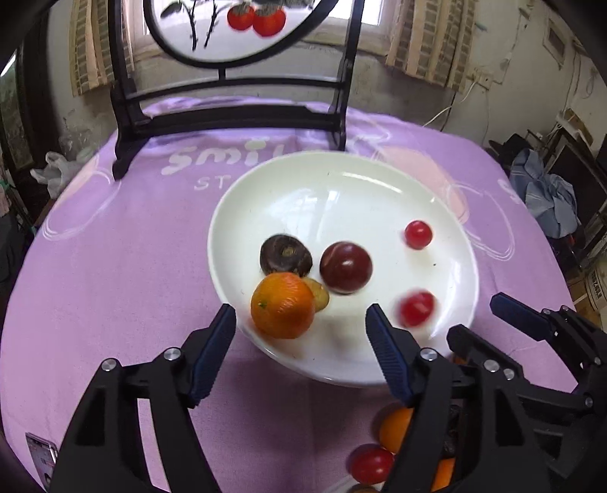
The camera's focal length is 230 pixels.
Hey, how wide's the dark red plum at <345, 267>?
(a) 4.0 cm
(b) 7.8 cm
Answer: a
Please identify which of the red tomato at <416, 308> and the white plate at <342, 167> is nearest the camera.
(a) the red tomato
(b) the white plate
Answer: a
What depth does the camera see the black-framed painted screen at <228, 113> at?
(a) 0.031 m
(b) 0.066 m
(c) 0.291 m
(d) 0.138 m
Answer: c
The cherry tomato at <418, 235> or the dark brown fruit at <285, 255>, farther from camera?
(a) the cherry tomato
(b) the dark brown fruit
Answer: a
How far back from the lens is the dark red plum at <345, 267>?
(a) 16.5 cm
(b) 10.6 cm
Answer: a
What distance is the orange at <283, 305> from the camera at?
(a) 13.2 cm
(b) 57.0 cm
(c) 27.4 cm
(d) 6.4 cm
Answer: a
